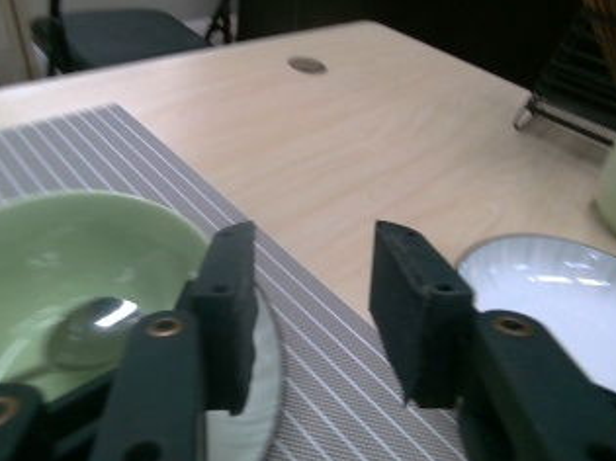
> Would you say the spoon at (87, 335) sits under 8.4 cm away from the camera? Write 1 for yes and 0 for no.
0
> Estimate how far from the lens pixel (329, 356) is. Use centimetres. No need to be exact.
24 cm
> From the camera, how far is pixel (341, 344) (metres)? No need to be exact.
0.24 m
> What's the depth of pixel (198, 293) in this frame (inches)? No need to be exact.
3 in
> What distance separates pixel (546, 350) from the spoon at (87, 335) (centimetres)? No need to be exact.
19 cm
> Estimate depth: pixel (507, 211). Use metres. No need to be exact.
0.38 m
